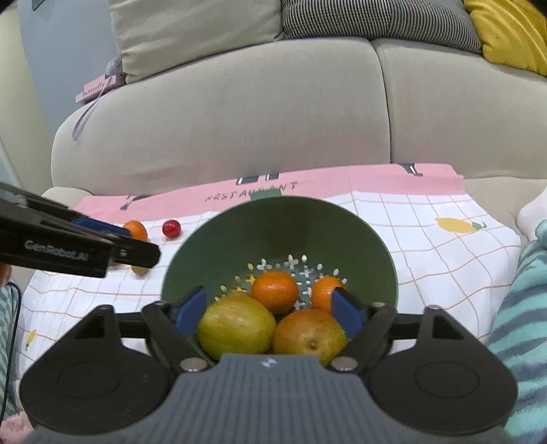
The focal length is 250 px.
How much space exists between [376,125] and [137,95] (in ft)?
1.75

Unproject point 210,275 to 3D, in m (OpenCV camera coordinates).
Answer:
(-0.063, 0.048, 0.264)

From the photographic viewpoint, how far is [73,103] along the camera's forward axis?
0.65 meters

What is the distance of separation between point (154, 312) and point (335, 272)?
8.68 inches

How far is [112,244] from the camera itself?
12.0 centimetres

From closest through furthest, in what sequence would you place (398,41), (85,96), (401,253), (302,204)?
(302,204)
(401,253)
(398,41)
(85,96)

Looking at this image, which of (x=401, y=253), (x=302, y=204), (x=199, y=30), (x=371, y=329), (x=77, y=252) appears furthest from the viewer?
(x=199, y=30)

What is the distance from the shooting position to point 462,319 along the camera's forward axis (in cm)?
18.1

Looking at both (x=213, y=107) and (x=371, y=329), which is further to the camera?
(x=213, y=107)

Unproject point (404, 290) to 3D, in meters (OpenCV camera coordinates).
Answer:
(0.144, 0.064, 0.241)

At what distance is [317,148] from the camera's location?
18.32 inches

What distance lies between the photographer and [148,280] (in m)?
0.32

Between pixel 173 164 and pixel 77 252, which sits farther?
pixel 173 164

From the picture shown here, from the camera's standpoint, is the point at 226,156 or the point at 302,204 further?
the point at 226,156

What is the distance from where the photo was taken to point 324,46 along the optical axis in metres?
0.41

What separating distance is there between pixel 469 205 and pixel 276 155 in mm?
367

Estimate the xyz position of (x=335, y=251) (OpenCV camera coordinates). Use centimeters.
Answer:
(6.9, 2.3, 26.5)

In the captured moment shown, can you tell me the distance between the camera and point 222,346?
7.44 inches

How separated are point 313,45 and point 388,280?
0.47 metres

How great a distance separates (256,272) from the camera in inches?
11.70

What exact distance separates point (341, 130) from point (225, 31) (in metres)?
0.34

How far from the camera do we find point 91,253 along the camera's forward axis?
0.345 ft

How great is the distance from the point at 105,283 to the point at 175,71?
1.535 ft
